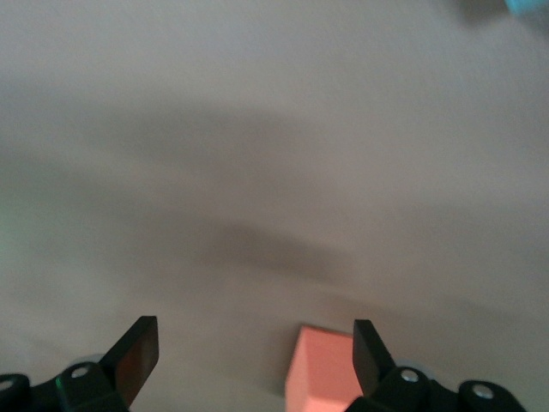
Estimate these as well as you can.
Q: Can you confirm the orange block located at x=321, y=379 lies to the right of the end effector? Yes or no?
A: Yes.
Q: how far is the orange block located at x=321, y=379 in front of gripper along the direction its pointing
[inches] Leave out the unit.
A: 1.5
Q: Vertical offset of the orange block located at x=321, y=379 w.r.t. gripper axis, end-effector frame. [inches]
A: down by 1.8
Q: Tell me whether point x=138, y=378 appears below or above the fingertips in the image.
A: Below.
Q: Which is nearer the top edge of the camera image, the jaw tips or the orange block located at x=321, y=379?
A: The jaw tips.
